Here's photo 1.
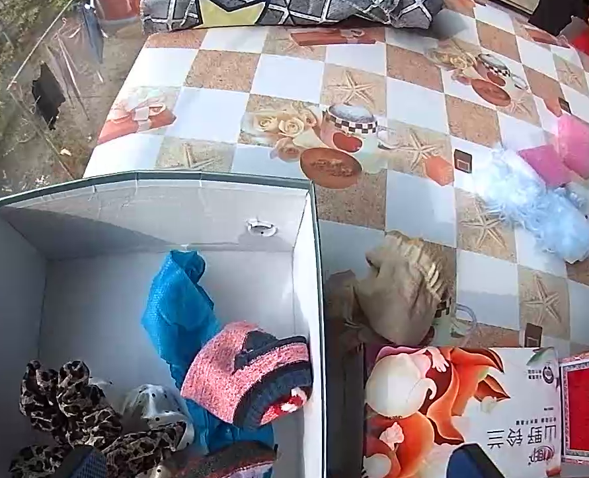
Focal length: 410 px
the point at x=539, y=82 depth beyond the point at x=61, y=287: 0.174 m
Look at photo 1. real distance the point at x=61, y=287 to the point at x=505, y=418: 0.330 m
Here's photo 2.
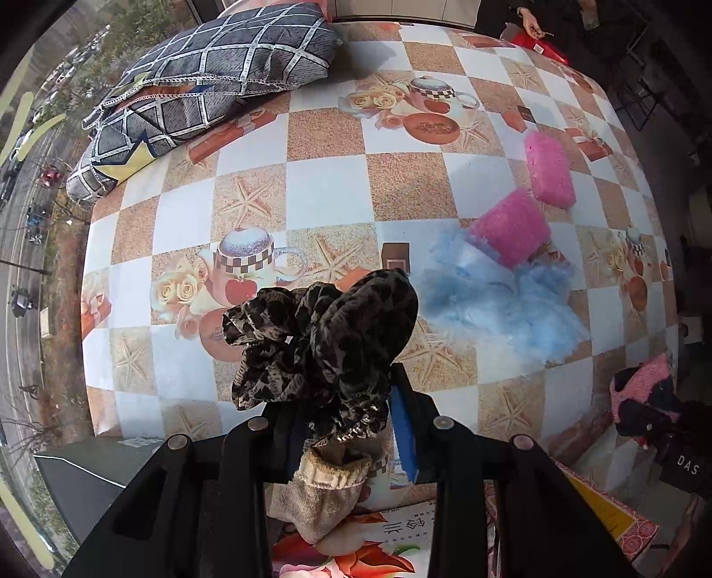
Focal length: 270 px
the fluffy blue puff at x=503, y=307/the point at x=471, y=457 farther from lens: the fluffy blue puff at x=503, y=307
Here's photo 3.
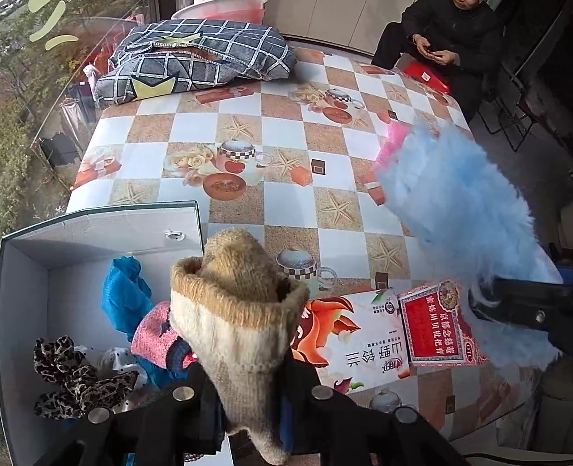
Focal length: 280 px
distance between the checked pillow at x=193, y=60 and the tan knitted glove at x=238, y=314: 0.427 m
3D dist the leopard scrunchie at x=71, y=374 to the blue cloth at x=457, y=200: 0.284 m
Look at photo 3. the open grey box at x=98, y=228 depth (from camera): 0.215 m
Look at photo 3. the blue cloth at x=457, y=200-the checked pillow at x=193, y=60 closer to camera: the blue cloth
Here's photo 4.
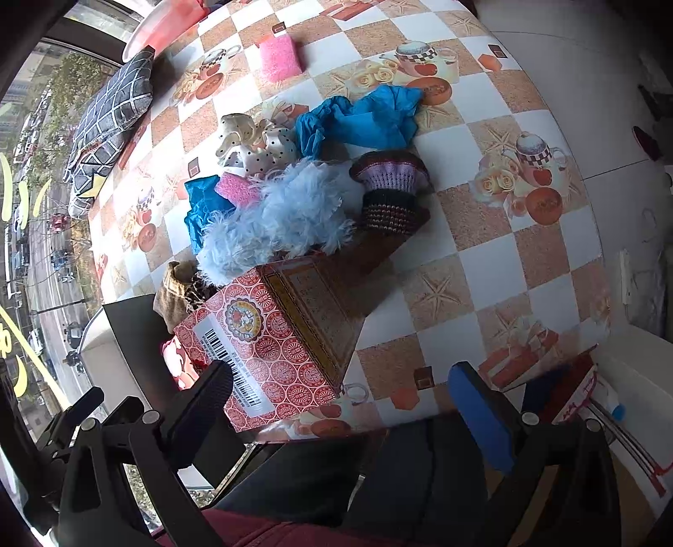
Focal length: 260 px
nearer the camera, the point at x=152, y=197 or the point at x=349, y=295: the point at x=349, y=295
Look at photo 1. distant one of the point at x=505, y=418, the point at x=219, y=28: the point at x=219, y=28
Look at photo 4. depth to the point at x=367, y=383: 0.269 m
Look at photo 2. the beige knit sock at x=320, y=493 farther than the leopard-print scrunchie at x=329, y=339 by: 0.065 m
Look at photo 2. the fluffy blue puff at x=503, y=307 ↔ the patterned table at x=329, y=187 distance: 0.150 m
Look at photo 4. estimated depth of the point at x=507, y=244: 0.219 m
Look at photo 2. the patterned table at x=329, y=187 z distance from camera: 0.197 m
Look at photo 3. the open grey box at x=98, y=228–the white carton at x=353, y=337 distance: 0.252 m
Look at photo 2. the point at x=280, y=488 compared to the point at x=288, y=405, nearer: the point at x=288, y=405
